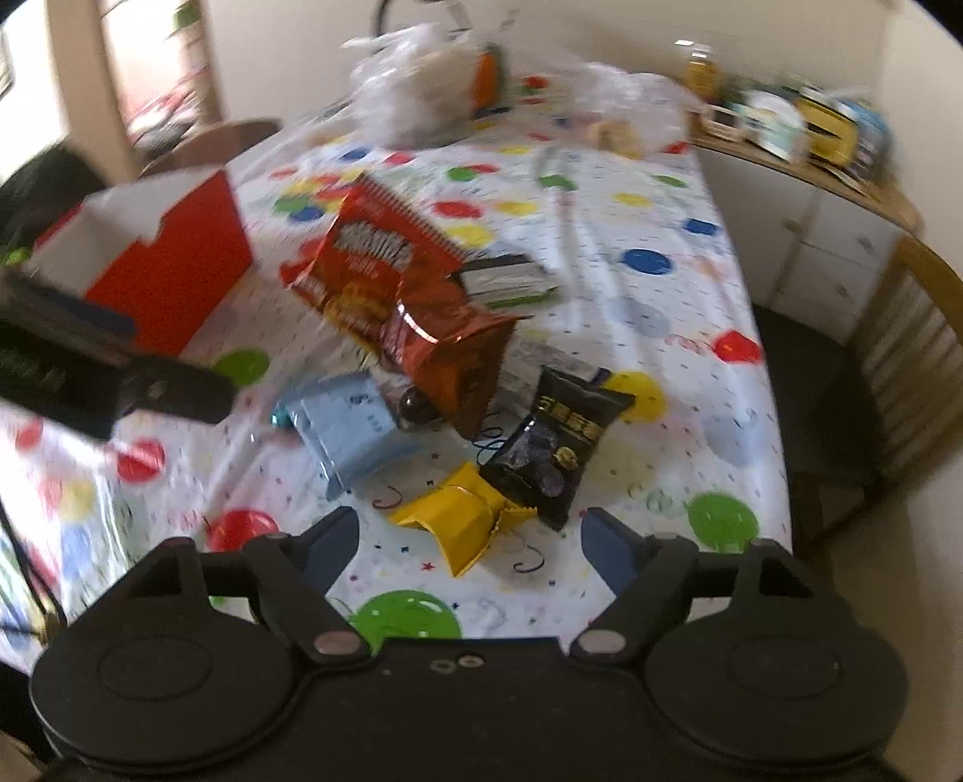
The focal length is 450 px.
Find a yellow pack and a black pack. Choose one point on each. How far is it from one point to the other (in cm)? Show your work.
Yellow pack: at (464, 518), depth ≈ 21.0 cm
Black pack: at (560, 446), depth ≈ 23.0 cm
Difference in the image plane ≈ 6.0 cm
Depth difference = 23.0 - 21.0 = 2.0 cm
Distance = √(difference in the image plane² + depth difference²) = √(6.0² + 2.0²) = 6.3 cm
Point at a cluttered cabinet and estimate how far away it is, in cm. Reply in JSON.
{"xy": [801, 181], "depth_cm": 60.0}
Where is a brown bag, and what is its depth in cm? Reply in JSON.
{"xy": [452, 355], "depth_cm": 23.1}
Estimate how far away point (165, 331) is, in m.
0.300
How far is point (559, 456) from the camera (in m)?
0.228
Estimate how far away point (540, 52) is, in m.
0.488
